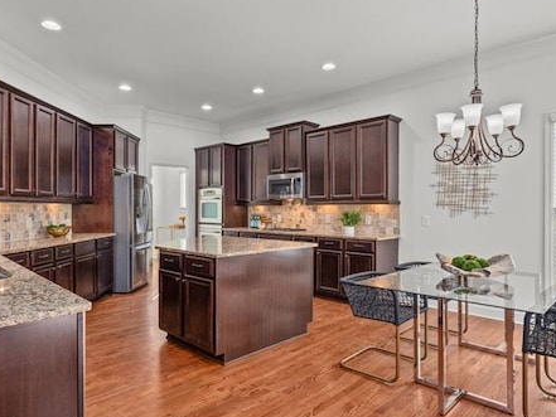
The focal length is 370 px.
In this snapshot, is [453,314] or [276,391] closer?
[276,391]

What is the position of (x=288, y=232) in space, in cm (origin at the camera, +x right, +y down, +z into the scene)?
(15, 38, 582)

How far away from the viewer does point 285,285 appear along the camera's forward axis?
11.3ft

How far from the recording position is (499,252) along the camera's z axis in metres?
4.27

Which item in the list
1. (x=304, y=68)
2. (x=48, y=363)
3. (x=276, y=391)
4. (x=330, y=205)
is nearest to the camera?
(x=48, y=363)

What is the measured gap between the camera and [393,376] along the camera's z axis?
9.17 feet

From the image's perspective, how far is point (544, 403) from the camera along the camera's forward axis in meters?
2.44

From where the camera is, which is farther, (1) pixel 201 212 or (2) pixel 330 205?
(1) pixel 201 212

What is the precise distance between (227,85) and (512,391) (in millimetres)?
4859

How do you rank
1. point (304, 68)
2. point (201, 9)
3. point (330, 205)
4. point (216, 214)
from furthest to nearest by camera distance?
point (216, 214)
point (330, 205)
point (304, 68)
point (201, 9)

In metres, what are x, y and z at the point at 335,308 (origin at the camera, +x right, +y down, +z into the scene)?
(0.73, 1.27, 4.74)

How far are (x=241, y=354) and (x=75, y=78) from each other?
173 inches

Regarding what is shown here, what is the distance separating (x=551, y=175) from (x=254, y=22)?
11.2ft

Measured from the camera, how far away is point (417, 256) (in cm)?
495

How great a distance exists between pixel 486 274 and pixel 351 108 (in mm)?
3746

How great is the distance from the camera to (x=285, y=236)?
19.1 feet

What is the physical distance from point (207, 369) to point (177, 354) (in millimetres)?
422

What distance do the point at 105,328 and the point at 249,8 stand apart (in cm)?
342

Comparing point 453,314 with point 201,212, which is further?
point 201,212

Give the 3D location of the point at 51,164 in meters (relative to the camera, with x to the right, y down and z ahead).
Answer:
(-2.62, -0.51, 4.22)

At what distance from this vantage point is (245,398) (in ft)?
8.05

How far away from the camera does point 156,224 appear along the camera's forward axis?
8203 mm

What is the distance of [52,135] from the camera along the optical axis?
4.24 meters
